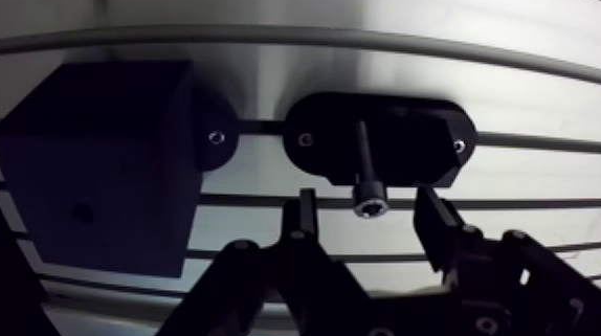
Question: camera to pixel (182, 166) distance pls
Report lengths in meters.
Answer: Approximately 0.171 m.

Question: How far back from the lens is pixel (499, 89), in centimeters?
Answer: Approximately 19.6 cm.

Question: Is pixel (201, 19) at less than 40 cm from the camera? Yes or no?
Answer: Yes.

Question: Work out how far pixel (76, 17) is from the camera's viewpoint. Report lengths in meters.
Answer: Approximately 0.165 m.

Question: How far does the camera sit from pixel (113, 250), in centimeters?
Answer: Approximately 15.9 cm.

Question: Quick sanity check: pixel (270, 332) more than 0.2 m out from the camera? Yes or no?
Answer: Yes.

